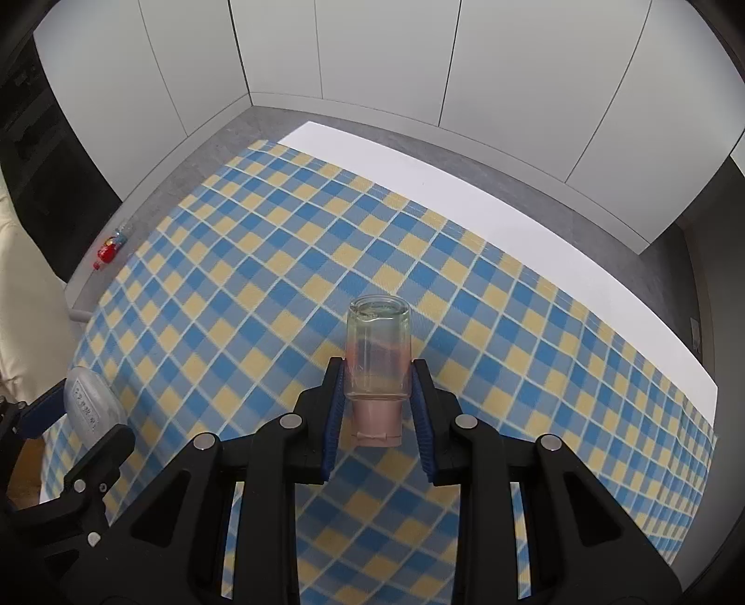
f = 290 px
Query: What translation vector, in inches, points from the camera to the small bottle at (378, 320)? Axes: x right, y up, z forward.
Result: (0.1, -0.4, 4.4)
